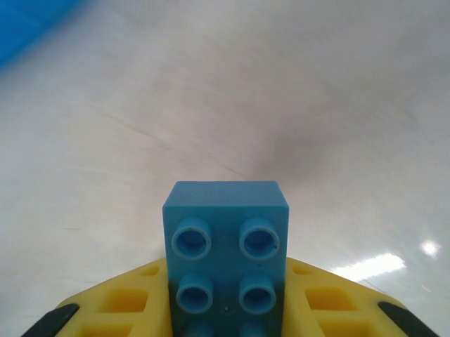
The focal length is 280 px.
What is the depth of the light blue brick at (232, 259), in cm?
6.8
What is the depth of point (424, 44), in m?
0.142
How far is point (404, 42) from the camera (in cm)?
14.4
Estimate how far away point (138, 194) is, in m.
0.191
